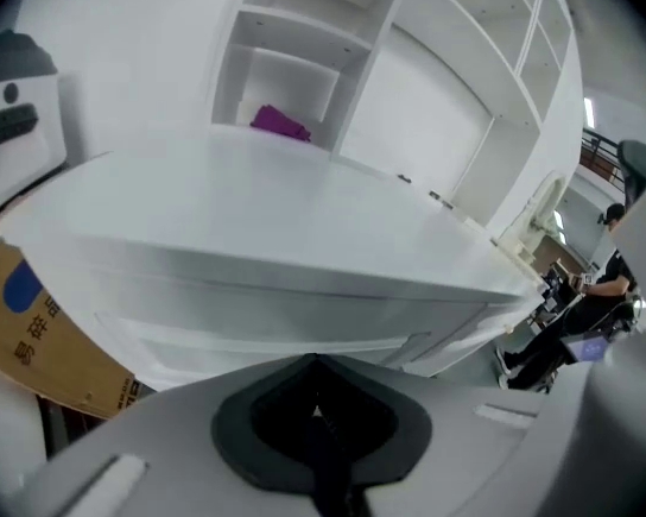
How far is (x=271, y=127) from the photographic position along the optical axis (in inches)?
15.56

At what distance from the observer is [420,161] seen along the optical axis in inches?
24.87

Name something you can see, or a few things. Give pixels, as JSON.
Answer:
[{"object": "drawer", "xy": [283, 322]}]

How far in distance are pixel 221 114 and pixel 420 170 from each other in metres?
0.718

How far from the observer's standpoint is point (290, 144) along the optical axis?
32.9 cm

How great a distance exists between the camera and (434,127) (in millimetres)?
548

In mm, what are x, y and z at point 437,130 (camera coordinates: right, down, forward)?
(446, -505, 555)

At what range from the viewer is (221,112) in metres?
0.301

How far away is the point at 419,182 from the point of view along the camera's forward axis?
0.691 m

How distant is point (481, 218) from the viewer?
61.8 centimetres

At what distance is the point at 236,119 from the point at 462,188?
0.940 metres

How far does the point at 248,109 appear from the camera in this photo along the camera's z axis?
0.424 metres

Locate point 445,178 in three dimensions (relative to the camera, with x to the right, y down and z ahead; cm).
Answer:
(55.7, -36.7, 69.6)

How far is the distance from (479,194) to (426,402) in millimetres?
930

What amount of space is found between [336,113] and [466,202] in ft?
2.293
